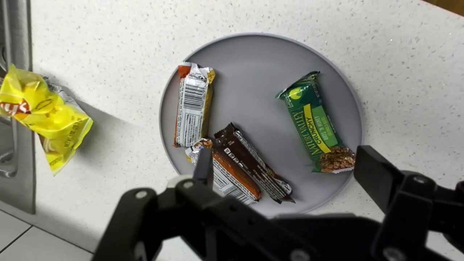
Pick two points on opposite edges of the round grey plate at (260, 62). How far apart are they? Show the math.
Physical span ~ 24.9 cm
Edges: (234, 34), (331, 197)
Apparent span = sqrt((331 - 234)**2 + (197 - 34)**2) = 190 px
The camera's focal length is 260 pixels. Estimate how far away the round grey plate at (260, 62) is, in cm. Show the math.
Distance from the camera = focal length * physical span / apparent span = 260 * 24.9 / 190 = 34.1 cm
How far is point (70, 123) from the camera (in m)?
0.346
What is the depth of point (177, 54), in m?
0.338
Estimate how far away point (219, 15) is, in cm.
30.6
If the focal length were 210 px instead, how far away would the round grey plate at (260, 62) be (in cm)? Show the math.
Distance from the camera = focal length * physical span / apparent span = 210 * 24.9 / 190 = 27.5 cm
